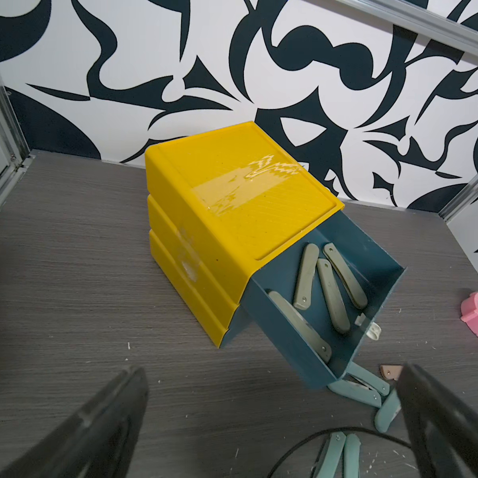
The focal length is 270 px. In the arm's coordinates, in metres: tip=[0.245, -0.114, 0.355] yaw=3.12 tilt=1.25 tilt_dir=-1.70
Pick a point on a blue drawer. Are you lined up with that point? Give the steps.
Blue drawer: pixel (292, 347)
Where the gripper would land, going straight down: (187, 468)
Error right in the image ~ 0.073 m
Error up in the image ~ 0.078 m
Image right, in the arm's axes = (cos(yaw), sin(yaw)) = (cos(3.12), sin(3.12)) = (-1.000, 0.022)
Image up, in the arm's axes = (-sin(yaw), cos(yaw)) = (-0.022, -1.000)
Move = error right * image right + error up * image up = 0.073 * (-1.000, 0.022) + 0.078 * (-0.022, -1.000) = (-0.075, -0.076) m
Target = tip + move = (0.245, -0.114) + (-0.075, -0.076) = (0.170, -0.190) m
Length of the move = sqrt((-0.075)**2 + (-0.076)**2) = 0.107 m
Lined up (within 0.02 m)? 0.107 >= 0.02, so no
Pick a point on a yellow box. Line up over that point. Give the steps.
Yellow box: pixel (239, 186)
Where the gripper would land, going straight down: (187, 468)
Error right in the image ~ -0.004 m
Error up in the image ~ 0.236 m
Image right, in the arm's axes = (cos(yaw), sin(yaw)) = (cos(3.12), sin(3.12)) = (-1.000, 0.022)
Image up, in the arm's axes = (-sin(yaw), cos(yaw)) = (-0.022, -1.000)
Move = error right * image right + error up * image up = -0.004 * (-1.000, 0.022) + 0.236 * (-0.022, -1.000) = (-0.001, -0.236) m
Target = tip + move = (0.245, -0.114) + (-0.001, -0.236) = (0.244, -0.350) m
Length of the move = sqrt((-0.001)**2 + (-0.236)**2) = 0.236 m
Lined up to begin with (within 0.02 m)? 0.236 >= 0.02, so no
